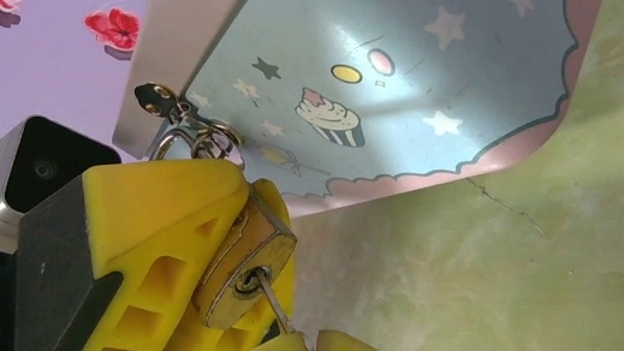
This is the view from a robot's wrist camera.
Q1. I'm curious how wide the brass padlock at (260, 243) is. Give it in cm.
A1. approx. 1.5 cm

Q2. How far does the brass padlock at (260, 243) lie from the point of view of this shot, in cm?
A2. approx. 10.7 cm

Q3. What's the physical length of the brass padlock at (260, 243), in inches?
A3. approx. 1.2 in

